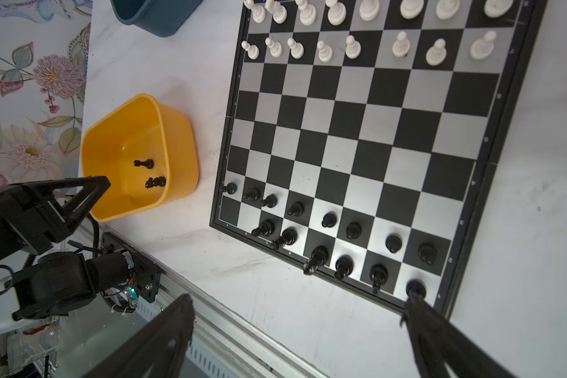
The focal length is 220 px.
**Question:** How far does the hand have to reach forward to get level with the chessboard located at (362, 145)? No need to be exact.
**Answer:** around 0.17 m

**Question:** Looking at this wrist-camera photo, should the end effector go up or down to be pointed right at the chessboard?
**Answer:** up

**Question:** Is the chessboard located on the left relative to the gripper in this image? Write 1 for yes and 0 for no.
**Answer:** 0

